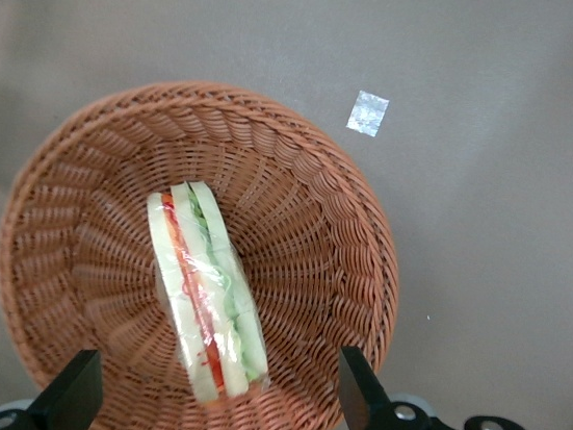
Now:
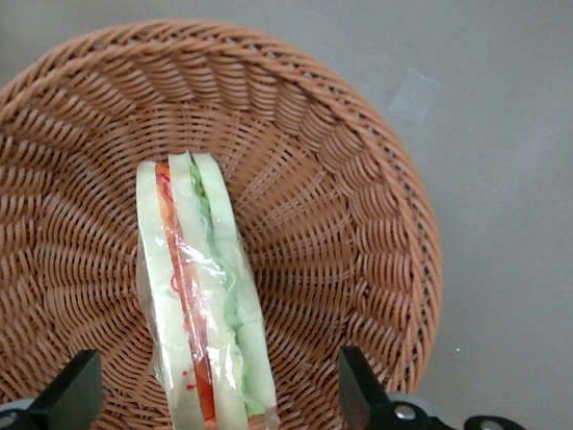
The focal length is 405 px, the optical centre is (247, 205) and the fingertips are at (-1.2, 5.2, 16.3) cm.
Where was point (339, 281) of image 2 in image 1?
[321, 271]
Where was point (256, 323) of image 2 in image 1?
[249, 312]
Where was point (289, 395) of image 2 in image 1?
[291, 368]
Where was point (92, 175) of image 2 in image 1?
[111, 206]
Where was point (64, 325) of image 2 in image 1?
[103, 329]
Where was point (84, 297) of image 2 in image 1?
[116, 305]
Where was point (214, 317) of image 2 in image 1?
[217, 311]
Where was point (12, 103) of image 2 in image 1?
[46, 161]
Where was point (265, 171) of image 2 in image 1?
[250, 189]
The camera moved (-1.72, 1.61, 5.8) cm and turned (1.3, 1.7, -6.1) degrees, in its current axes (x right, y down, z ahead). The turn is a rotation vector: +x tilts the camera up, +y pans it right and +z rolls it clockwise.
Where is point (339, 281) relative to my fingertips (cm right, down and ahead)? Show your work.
Same point in image 1: (321, 271)
Lens distortion: small
Without the rotation = (321, 271) rotated by (-1.3, -1.7, 6.1) degrees = (301, 287)
Disparity in x = 301 - 339 = -38 px
Pixels from centre = 301 - 247 = 54 px
Depth = (focal length · move right - pixels from centre · move ahead) / disparity = (405 · (-1.72) - 54 · 5.8) / (-38) = (-696.6 - 313.2) / (-38) = -1009.8 / (-38) = 26.6 cm
Right of the camera = (x - centre x) · depth / focal length = (339 - 247) · 26.6 / 405 = 6.0 cm
Down from the camera = (y - centre y) · depth / focal length = (281 - 205) · 26.6 / 405 = 5.0 cm
From the fingertips = (right, down, depth) - fingertips = (6.0, 5.0, 26.6) - (-1.2, 5.2, 16.3) = (7.2, -0.2, 10.3) cm
Would the fingertips close on that exact spot? no
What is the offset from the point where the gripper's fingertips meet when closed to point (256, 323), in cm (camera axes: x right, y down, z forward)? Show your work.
Same point in image 1: (249, 312)
Lens distortion: small
Without the rotation = (249, 312) rotated by (-1.3, -1.7, 6.1) degrees = (225, 321)
Disparity in x = 225 - 256 = -31 px
Pixels from centre = 225 - 247 = -22 px
Depth = (focal length · move right - pixels from centre · move ahead) / disparity = (405 · (-1.72) - (-22) · 5.8) / (-31) = (-696.6 - (-127.6)) / (-31) = -569 / (-31) = 18.4 cm
Right of the camera = (x - centre x) · depth / focal length = (256 - 247) · 18.4 / 405 = 0.4 cm
Down from the camera = (y - centre y) · depth / focal length = (323 - 205) · 18.4 / 405 = 5.4 cm
From the fingertips = (right, down, depth) - fingertips = (0.4, 5.4, 18.4) - (-1.2, 5.2, 16.3) = (1.6, 0.2, 2.1) cm
Would the fingertips close on that exact spot? no
